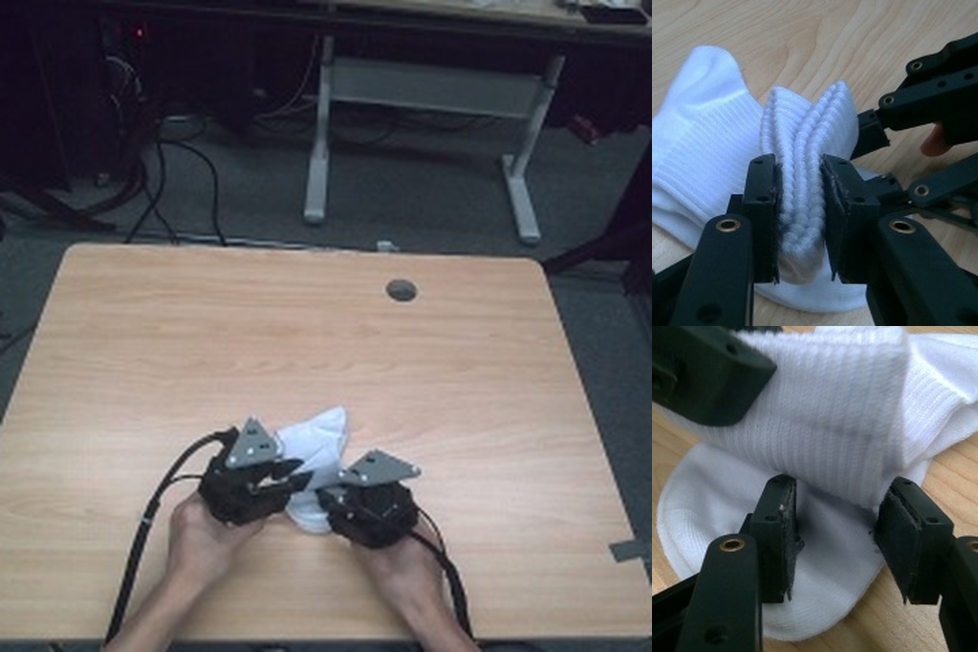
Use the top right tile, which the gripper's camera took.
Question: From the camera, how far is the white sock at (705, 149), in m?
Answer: Roughly 0.122 m.

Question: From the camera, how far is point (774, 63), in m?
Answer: Roughly 0.224 m.

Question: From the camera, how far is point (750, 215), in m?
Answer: Roughly 0.075 m.

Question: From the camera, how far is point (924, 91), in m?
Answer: Roughly 0.147 m.

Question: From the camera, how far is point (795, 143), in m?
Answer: Roughly 0.115 m.

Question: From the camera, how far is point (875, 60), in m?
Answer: Roughly 0.255 m.

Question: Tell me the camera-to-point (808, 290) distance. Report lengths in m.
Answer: About 0.106 m.

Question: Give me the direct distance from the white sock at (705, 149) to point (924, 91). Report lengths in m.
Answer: ~0.104 m

